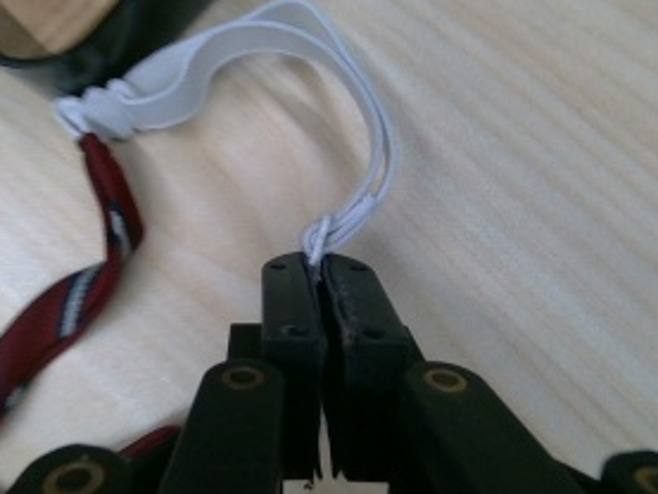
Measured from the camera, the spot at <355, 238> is 13 centimetres away.
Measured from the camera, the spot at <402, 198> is 13 centimetres away.
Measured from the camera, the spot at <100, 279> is 12 centimetres away.
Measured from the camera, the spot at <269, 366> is 7 centimetres away.
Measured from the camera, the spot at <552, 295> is 14 centimetres away.
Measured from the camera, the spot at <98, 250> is 13 centimetres away.
